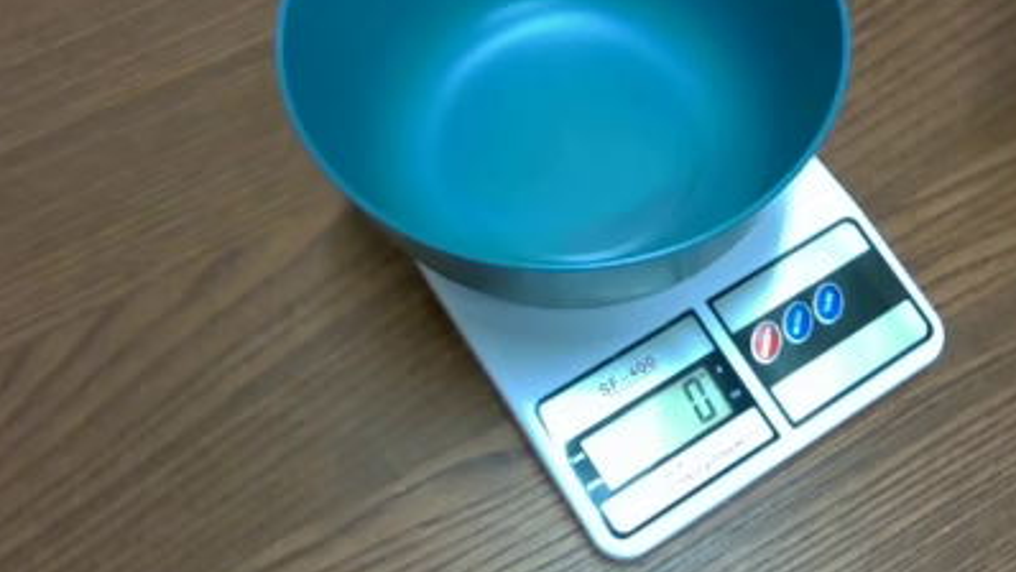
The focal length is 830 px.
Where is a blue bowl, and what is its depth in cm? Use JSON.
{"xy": [565, 82], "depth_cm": 30.8}
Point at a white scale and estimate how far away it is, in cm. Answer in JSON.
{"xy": [677, 386], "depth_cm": 29.3}
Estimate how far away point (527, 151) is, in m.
0.298
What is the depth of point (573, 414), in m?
0.288
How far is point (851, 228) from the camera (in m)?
0.315
